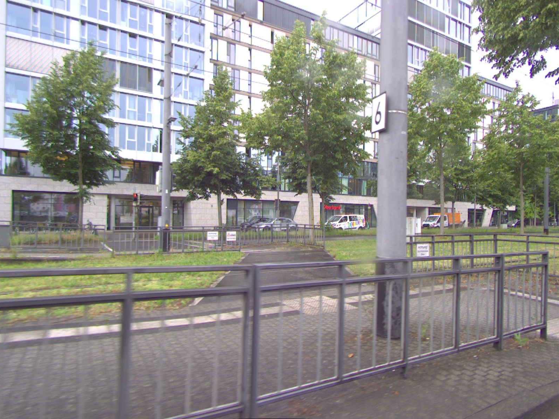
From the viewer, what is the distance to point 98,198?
113ft

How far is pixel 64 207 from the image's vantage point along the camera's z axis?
33138mm

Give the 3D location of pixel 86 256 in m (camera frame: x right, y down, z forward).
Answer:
(-5.54, 1.29, 9.78)

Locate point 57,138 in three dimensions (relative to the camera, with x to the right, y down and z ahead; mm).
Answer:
(-14299, -4396, 21963)

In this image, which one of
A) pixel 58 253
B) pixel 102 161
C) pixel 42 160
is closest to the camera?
pixel 58 253

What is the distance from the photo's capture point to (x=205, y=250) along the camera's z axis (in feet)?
39.0

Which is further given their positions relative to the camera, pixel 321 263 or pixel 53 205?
pixel 53 205

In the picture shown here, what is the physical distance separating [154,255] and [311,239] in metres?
8.13

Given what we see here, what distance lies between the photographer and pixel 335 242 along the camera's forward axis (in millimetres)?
16450

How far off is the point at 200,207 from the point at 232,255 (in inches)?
1194

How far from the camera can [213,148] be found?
80.5ft

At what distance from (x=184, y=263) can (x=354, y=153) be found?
41.2 ft

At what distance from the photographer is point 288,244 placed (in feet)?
48.3

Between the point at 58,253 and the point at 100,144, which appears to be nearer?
the point at 58,253

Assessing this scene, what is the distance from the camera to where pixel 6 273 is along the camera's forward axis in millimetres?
7269

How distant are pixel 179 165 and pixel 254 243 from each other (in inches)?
514

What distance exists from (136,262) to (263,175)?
19.5m

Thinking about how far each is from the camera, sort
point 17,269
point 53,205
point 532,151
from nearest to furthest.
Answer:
point 17,269 → point 532,151 → point 53,205

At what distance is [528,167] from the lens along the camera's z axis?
2706 centimetres

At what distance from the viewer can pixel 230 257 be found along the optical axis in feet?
33.0

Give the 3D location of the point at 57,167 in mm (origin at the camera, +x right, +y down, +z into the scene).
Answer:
(-14609, -2675, 22410)

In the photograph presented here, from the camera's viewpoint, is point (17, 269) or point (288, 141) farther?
point (288, 141)

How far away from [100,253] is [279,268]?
18.5 feet
